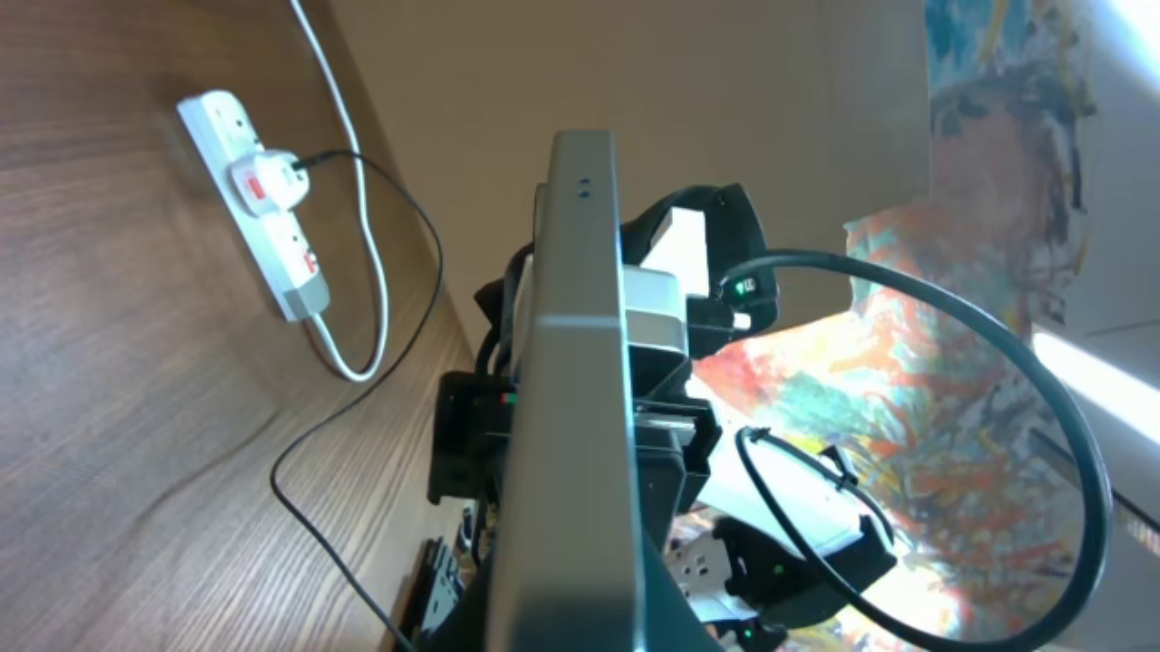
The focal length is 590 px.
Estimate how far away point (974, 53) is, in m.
2.383
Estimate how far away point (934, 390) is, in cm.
318.8
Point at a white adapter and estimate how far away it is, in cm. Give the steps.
Position in the image: (227, 142)
Opposite edges: (233, 216), (304, 179)
Span in the image = √((304 − 233)² + (216 − 179)²) = 80 px
Actual span ≈ 6.7 cm
Depth = focal length × actual span / span in the image = 590 × 6.7 / 80 = 49.4 cm
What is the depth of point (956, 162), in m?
2.551
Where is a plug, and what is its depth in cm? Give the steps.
Position in the image: (272, 183)
Opposite edges: (241, 196), (297, 168)
Span in the image = √((297 − 241)² + (196 − 168)²) = 63 px
Actual span ≈ 5.0 cm
Depth = focal length × actual span / span in the image = 590 × 5.0 / 63 = 46.8 cm
